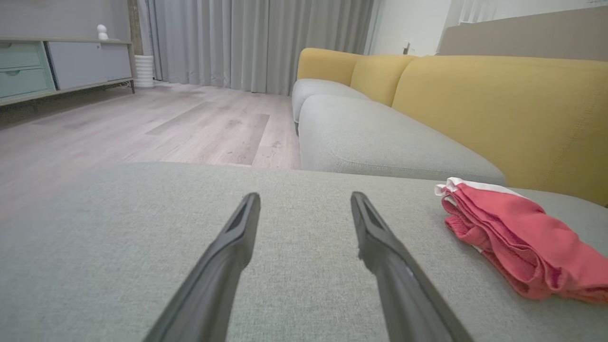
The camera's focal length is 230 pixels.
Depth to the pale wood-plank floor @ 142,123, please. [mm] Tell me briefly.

1609 mm or so.

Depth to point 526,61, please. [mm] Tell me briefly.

734 mm or so.

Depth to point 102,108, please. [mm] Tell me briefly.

1813 mm or so.

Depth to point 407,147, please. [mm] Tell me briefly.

664 mm or so.

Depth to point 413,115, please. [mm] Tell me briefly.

1296 mm or so.

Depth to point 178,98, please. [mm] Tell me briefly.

2464 mm or so.

